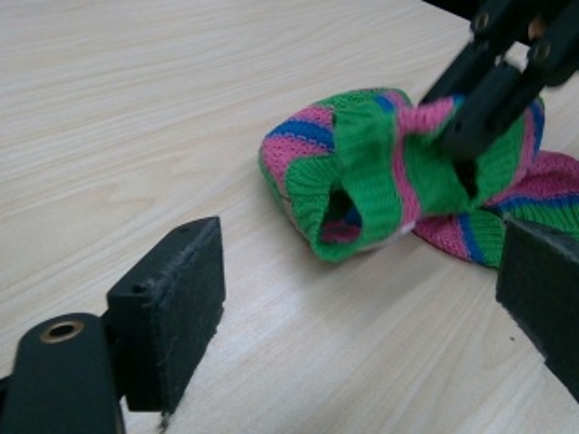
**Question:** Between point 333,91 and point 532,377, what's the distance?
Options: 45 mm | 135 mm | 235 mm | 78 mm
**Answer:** 235 mm

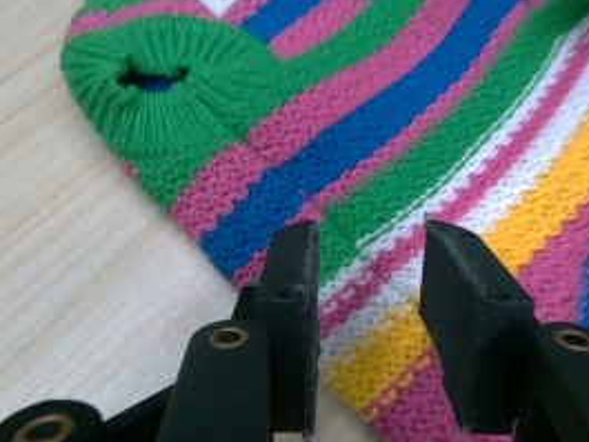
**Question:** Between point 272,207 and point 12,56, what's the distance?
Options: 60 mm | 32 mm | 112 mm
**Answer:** 112 mm

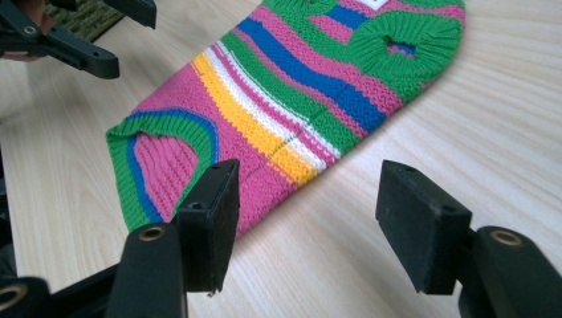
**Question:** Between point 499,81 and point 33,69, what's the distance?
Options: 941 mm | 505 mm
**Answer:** 505 mm

